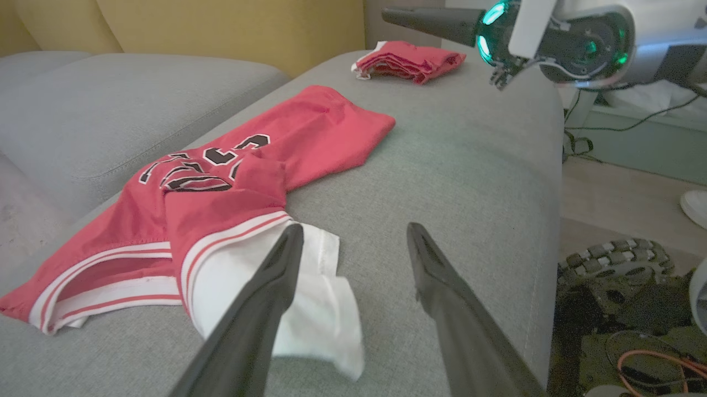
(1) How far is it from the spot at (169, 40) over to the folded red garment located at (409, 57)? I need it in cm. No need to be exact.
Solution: Approximately 107 cm
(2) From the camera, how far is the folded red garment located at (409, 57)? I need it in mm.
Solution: Approximately 460 mm
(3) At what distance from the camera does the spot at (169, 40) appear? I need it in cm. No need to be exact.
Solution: Approximately 102 cm
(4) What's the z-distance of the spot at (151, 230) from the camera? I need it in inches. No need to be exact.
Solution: Approximately 9 in
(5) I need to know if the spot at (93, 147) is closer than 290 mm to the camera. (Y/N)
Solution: N
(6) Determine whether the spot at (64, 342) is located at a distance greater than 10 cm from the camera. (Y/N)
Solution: Y
